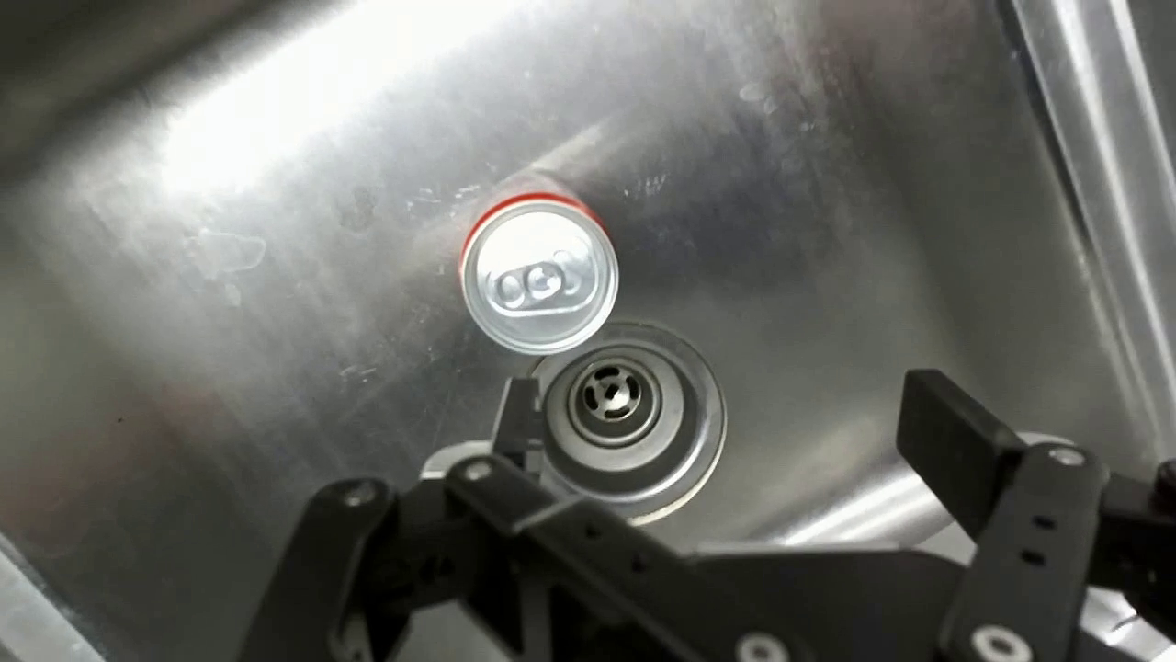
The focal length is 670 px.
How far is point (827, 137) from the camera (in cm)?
32.7
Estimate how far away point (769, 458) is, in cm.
37.8
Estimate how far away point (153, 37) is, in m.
0.29
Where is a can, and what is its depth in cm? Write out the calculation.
Position in the image: (540, 269)
Endpoints: (477, 218), (600, 326)
Size in pixels = √((600 − 477)² + (326 − 218)²) = 164 px
Physical size ≈ 5.7 cm
Depth = focal length × physical size / size in pixels = 670 × 5.7 / 164 = 23.3 cm
